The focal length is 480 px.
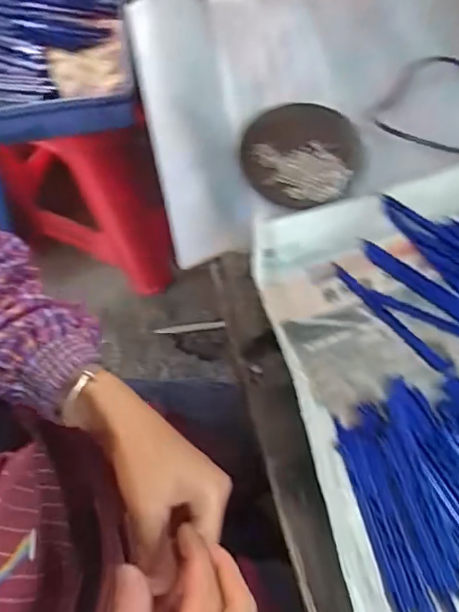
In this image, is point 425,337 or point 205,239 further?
point 205,239

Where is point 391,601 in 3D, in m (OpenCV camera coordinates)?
(0.110, 0.201, 0.327)

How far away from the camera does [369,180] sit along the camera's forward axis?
0.44 metres

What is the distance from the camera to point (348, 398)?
0.38 m

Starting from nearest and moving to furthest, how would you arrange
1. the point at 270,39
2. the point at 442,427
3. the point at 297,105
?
1. the point at 442,427
2. the point at 297,105
3. the point at 270,39

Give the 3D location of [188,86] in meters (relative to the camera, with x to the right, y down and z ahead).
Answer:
(-0.043, -0.232, 0.509)

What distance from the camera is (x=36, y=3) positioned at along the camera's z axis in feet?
2.50

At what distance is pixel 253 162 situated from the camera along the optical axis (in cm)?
45.5

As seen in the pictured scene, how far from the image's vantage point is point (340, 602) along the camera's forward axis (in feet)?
1.10

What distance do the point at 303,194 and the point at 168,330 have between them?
679 mm

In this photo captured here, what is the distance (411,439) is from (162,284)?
0.79 meters

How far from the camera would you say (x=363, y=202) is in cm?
43.4

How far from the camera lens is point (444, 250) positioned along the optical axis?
0.41 metres

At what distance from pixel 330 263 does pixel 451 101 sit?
0.22m

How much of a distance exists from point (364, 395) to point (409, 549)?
0.11 m

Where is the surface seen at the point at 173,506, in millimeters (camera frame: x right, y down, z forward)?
(-36, 128, 306)

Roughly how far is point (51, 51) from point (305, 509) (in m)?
0.73

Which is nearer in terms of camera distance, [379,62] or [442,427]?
[442,427]

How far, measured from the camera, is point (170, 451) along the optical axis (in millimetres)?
318

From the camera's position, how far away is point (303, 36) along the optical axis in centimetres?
51.3

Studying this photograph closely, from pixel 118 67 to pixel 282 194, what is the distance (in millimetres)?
432

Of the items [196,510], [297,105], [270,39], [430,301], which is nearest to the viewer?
[196,510]
